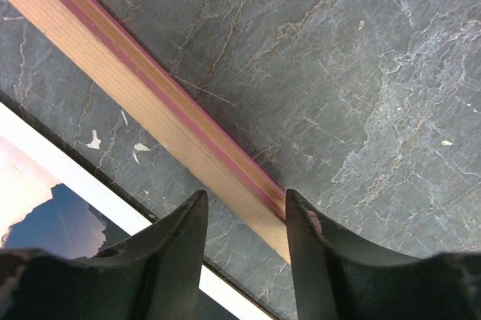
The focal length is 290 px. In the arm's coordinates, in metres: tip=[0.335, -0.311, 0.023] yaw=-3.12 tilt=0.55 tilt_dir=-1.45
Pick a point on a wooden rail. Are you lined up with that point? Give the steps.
Wooden rail: at (76, 23)
Spot straight below the gripper: (245, 196)
Gap right in the image ≈ -0.067 m
Gap up in the image ≈ 0.081 m
Image right, in the arm's axes = (cos(yaw), sin(yaw)) = (cos(-3.12), sin(-3.12)) = (-1.000, -0.022)
Image up, in the arm's axes = (-sin(yaw), cos(yaw)) = (0.022, -1.000)
Move = gap right × image right + gap up × image up = -0.067 × (-1.000, -0.022) + 0.081 × (0.022, -1.000) = (0.069, -0.080) m
Target = tip + move = (0.335, -0.311) + (0.069, -0.080) = (0.404, -0.391) m
Distance to move = √(0.069² + (-0.080)²) = 0.106 m
Lined up (within 0.02 m)? 0.106 ≥ 0.02, so no
